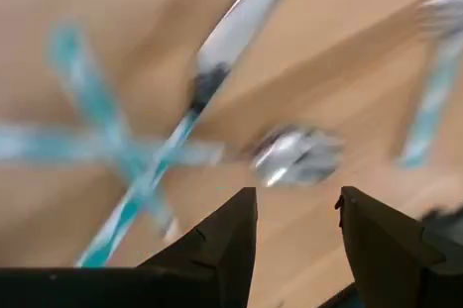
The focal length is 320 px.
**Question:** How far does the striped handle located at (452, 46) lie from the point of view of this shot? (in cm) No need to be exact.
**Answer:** 22 centimeters.

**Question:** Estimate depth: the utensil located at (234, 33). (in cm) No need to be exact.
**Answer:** 16 centimeters.

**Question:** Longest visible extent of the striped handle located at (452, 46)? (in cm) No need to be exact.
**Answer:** 10 centimeters.

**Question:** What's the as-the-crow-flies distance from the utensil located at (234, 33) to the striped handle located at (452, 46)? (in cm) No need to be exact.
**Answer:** 15 centimeters.

